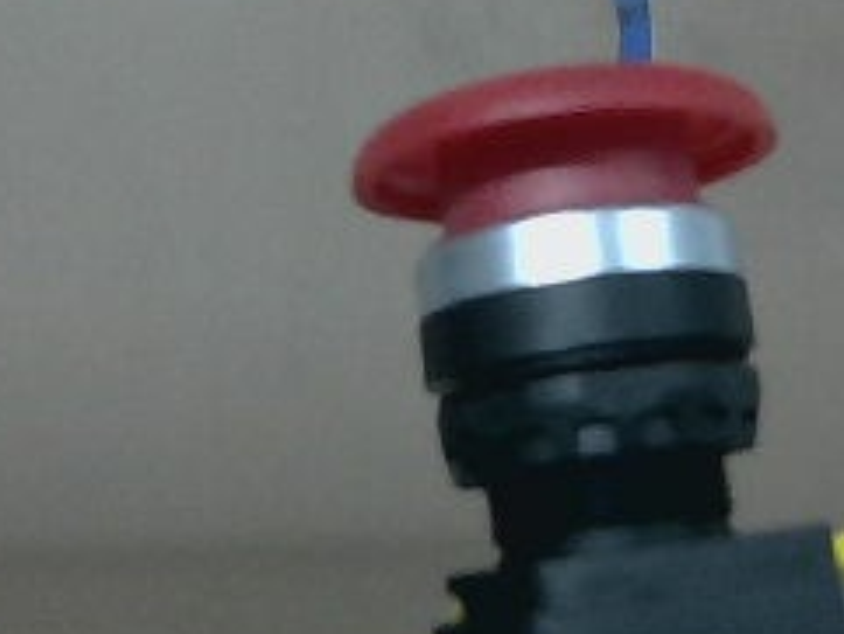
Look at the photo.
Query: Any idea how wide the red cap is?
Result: Around 1.4 centimeters across.
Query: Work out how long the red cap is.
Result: Estimated 4.1 centimeters.
